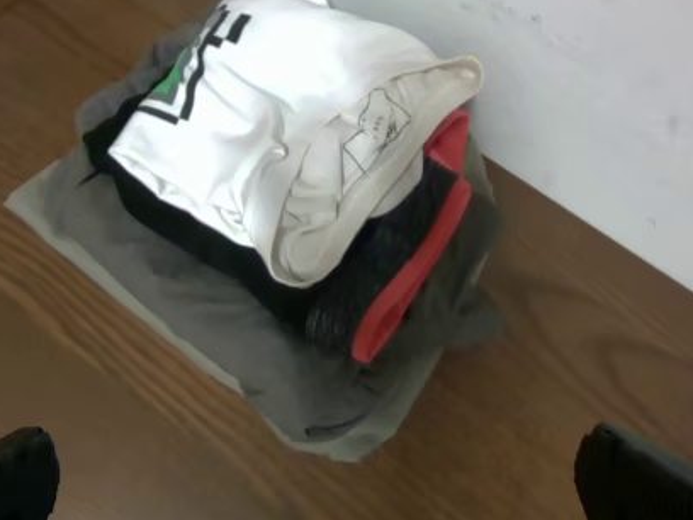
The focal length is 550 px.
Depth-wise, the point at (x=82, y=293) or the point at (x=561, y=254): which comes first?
Pretty sure it's the point at (x=82, y=293).
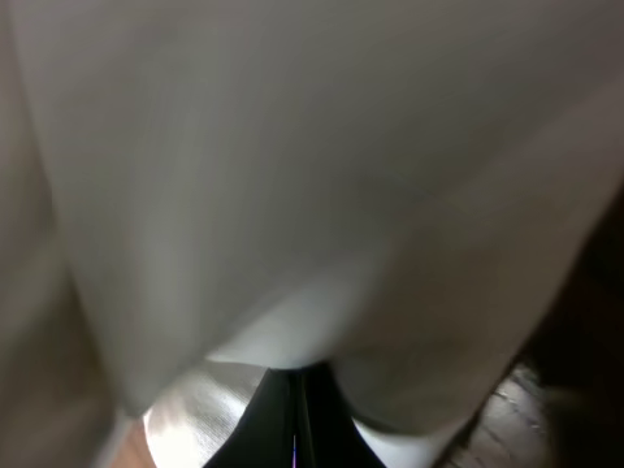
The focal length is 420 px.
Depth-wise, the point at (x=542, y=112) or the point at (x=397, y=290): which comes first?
Pretty sure it's the point at (x=542, y=112).
